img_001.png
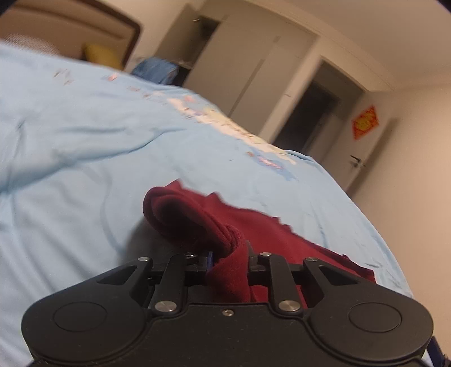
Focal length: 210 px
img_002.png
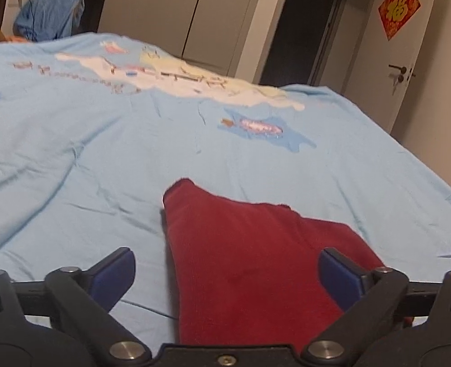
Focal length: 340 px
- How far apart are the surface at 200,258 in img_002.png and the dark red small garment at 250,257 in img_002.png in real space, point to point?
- Somewhere around 0.05 meters.
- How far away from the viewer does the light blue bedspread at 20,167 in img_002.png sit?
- Roughly 0.36 meters.
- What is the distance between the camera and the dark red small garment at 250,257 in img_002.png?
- The depth is 0.31 meters.
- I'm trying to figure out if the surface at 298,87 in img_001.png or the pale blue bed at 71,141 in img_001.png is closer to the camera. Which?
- Going with the pale blue bed at 71,141 in img_001.png.
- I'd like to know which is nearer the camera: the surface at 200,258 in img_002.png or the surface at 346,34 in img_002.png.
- Pretty sure it's the surface at 200,258 in img_002.png.
